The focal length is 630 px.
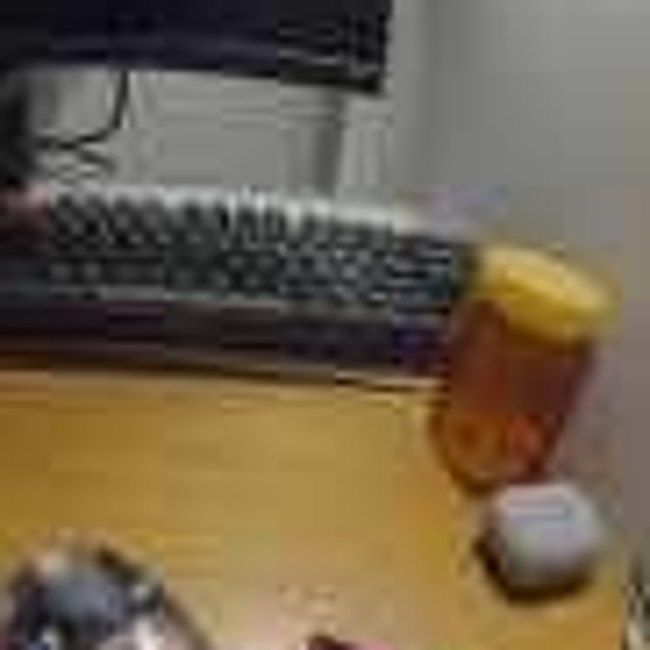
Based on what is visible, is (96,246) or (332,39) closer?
(332,39)

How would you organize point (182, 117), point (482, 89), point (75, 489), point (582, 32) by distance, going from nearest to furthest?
point (75, 489) < point (582, 32) < point (482, 89) < point (182, 117)

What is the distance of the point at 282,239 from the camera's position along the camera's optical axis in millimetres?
434

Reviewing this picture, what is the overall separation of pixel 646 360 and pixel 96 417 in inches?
11.91

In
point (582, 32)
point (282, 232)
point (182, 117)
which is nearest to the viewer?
point (582, 32)

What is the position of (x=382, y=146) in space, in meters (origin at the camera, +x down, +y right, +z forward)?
(-0.186, 0.066, 0.638)

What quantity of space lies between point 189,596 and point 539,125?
37.6 centimetres

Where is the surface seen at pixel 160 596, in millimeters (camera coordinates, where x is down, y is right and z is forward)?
(91, -53, 191)

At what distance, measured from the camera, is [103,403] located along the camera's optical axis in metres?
0.330

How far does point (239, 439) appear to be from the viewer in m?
0.328

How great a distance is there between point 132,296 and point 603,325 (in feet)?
0.909

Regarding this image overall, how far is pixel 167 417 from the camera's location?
13.02 inches

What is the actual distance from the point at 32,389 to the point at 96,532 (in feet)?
0.390

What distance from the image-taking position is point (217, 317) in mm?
363

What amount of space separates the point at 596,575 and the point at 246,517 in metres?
0.192

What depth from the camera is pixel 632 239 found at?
324mm

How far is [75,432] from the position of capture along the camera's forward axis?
0.991ft

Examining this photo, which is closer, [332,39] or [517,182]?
[332,39]

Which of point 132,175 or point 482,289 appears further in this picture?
point 132,175

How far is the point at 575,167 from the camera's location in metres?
0.376

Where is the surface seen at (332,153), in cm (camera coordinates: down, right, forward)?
(-18.0, 1.4, 64.4)

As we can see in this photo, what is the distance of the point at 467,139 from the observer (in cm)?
51.9

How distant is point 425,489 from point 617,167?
21.9 cm
